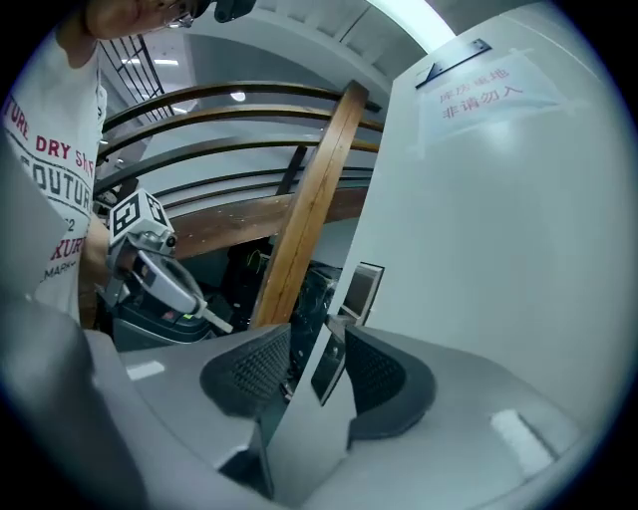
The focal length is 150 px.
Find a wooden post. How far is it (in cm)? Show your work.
Location: (297, 238)
Edges: (292, 200), (326, 213)
Size in the image = sqrt((326 - 292)^2 + (213 - 200)^2) = 36 px
Actual size ≈ 17.0 cm
Distance from the camera = focal length * actual size / size in the image = 150 * 17.0 / 36 = 70.8 cm
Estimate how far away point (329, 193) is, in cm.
69.7
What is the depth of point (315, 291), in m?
1.126
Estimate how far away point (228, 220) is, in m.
0.657
